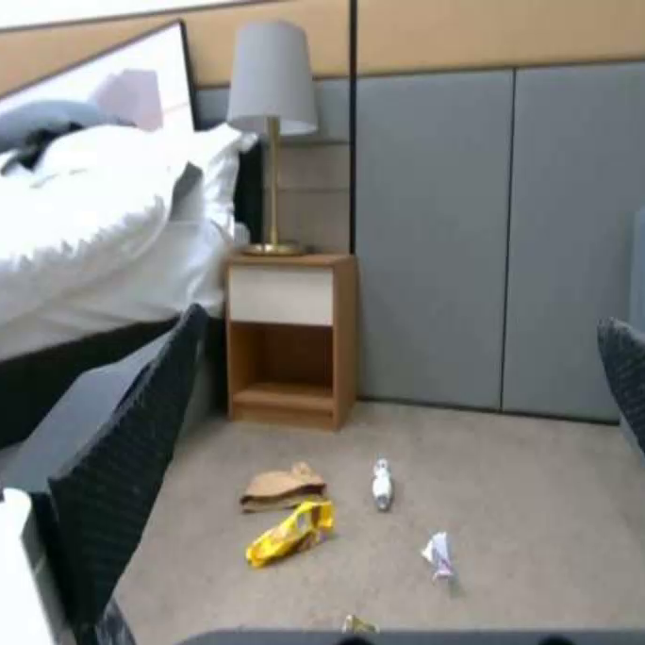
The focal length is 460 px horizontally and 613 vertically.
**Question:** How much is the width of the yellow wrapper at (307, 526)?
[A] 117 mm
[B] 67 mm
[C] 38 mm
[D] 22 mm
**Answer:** B

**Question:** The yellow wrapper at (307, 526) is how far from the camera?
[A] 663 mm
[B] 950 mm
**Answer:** B

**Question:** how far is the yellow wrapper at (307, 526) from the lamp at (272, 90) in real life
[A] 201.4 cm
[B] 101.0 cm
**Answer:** B

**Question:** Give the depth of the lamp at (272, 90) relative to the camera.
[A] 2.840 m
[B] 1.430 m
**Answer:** B

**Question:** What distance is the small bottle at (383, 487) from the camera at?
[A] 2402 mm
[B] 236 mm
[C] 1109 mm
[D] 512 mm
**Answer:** C

